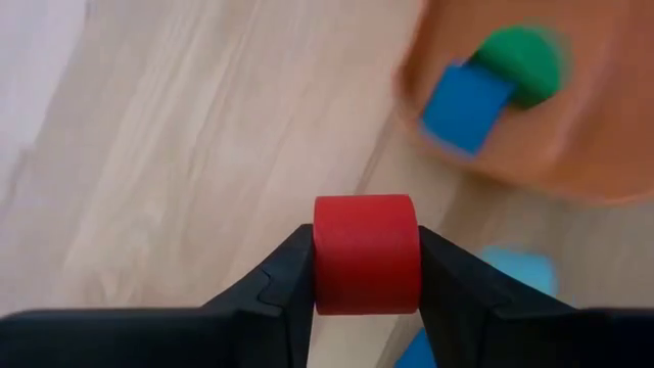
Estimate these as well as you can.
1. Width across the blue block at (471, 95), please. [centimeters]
3.1 centimeters.
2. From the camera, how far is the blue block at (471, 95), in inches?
5.9 inches.
